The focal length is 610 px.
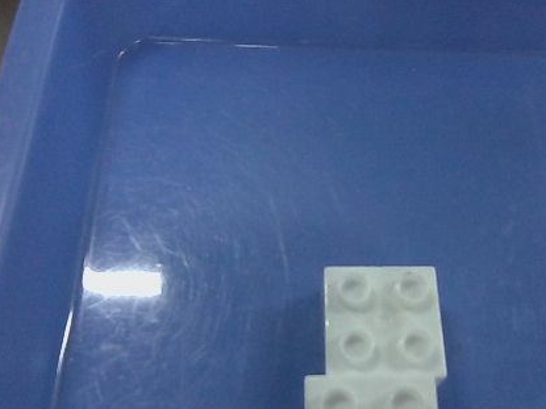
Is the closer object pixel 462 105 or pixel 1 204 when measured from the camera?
pixel 1 204

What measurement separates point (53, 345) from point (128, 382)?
0.98 inches

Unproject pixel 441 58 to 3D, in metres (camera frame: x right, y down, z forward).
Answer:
(0.065, -0.056, 0.235)

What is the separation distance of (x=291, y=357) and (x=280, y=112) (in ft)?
0.294

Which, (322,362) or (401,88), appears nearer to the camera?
(322,362)

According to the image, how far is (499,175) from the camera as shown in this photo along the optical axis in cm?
20.8

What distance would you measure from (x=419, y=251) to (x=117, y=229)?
3.84 inches

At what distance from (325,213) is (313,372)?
0.175 feet

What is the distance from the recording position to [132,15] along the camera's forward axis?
233mm

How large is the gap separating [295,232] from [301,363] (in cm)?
4.3

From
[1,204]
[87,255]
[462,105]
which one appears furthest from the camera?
[462,105]

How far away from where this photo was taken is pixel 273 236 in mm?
199

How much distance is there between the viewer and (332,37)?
23.7 centimetres

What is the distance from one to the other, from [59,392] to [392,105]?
14.5 cm

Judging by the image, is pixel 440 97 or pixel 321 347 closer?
pixel 321 347

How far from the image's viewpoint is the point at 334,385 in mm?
148

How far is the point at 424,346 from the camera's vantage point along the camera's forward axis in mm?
153

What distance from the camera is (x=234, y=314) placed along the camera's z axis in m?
0.187

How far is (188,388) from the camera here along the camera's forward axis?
0.176 meters

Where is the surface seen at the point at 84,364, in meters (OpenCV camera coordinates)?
(-0.054, 0.047, 0.181)

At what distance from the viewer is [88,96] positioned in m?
0.224

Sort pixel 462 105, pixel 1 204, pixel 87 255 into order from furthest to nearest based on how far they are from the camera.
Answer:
pixel 462 105 → pixel 87 255 → pixel 1 204

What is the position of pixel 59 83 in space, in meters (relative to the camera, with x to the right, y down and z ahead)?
(-0.070, -0.040, 0.210)
